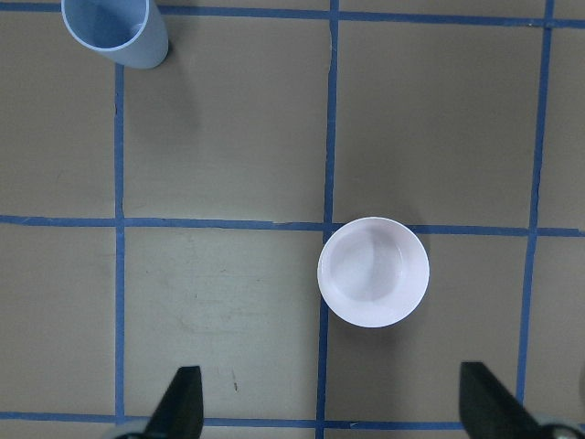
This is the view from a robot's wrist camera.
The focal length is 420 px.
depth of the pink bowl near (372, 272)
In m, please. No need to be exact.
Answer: 0.50
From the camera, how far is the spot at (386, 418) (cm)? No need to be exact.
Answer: 51
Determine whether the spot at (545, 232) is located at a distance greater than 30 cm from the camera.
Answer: yes
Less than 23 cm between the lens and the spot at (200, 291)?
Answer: no
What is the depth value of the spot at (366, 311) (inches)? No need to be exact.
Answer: 19
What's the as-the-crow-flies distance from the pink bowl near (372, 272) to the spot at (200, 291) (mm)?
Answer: 203
